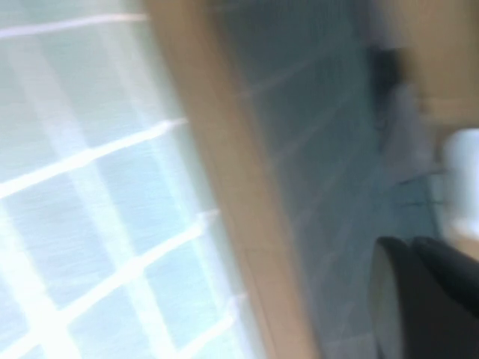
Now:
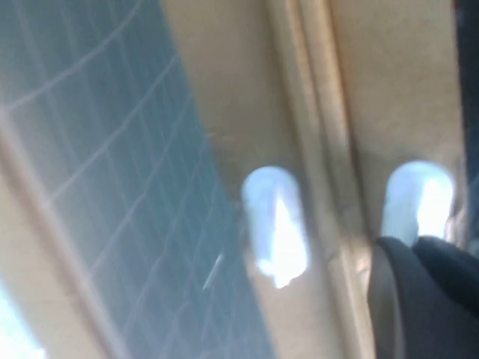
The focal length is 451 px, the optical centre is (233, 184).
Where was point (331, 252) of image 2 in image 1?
out of view
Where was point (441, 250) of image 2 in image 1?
on the gripper
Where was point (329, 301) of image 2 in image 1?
out of view
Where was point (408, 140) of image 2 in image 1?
out of view
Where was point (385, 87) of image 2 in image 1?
out of view
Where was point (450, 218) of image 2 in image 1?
out of view
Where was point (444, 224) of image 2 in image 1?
out of view
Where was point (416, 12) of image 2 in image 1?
out of view
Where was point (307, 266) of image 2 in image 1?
out of view
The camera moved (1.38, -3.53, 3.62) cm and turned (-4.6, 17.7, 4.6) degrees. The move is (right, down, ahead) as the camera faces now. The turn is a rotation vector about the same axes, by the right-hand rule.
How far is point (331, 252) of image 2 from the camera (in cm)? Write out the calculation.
In image 1: out of view, so can't triangulate
Depth by eye ≈ 14.6 cm
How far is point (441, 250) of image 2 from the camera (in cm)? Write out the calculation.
In image 1: it moves with the camera, so can't triangulate
Depth by eye ≈ 10.4 cm
